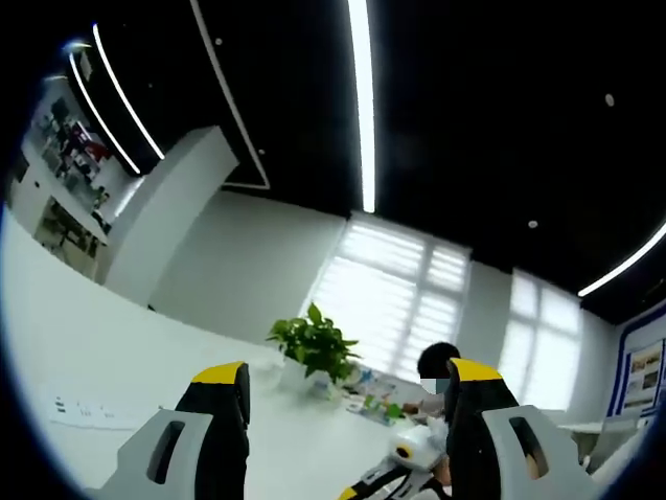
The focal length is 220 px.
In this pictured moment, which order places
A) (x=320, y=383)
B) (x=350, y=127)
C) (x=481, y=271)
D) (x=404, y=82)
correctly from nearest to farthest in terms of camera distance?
(x=320, y=383) < (x=404, y=82) < (x=350, y=127) < (x=481, y=271)

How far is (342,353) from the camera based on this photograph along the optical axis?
817mm

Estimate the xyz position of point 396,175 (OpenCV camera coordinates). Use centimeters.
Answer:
(72.7, -87.3, 239.3)

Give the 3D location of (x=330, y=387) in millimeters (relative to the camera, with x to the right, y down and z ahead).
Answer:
(-14, 566, 792)

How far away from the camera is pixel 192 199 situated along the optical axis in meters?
2.305

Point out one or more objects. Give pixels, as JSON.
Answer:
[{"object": "socket strip", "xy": [87, 412]}, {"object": "potted plant", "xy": [316, 349]}]

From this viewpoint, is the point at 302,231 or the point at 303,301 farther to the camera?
the point at 302,231

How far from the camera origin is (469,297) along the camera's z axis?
7.296 ft

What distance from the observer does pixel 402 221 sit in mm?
2894

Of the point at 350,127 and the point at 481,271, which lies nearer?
the point at 350,127

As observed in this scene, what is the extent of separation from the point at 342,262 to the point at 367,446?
2.302 meters

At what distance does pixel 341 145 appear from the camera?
7.585 feet

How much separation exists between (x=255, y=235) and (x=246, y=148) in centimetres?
126.8

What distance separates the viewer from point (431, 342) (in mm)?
2076

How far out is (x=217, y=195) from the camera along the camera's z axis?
3.585 m

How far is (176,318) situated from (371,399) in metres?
2.800

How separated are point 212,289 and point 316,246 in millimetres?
1497

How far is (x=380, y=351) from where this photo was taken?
2110mm
